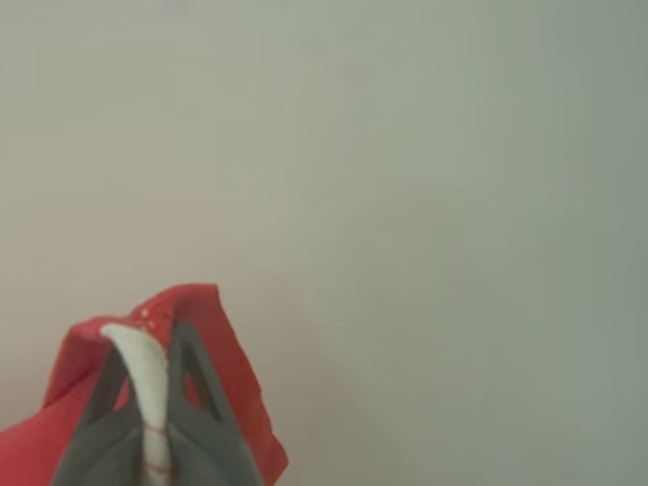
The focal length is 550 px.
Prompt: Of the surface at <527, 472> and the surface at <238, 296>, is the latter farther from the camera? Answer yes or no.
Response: No.

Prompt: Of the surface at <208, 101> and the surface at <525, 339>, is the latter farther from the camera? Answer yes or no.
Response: Yes.

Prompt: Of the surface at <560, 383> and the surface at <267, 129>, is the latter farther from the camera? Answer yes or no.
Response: No.

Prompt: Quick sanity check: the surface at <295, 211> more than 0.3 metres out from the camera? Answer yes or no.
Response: No.

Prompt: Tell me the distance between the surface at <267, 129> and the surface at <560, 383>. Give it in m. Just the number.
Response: 0.141

